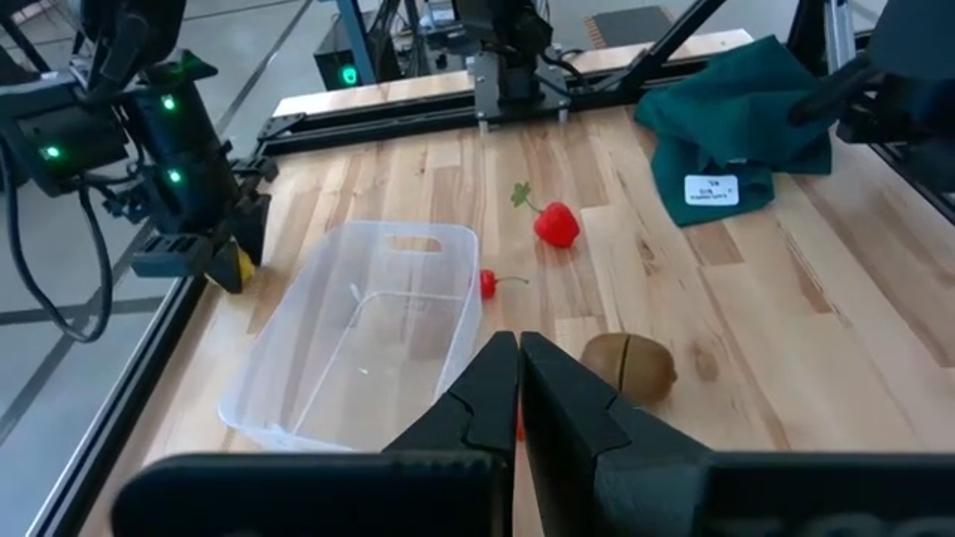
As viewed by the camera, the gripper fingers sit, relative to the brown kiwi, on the left.
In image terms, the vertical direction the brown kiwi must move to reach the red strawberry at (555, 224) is up.
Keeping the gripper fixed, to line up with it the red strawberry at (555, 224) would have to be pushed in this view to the left.
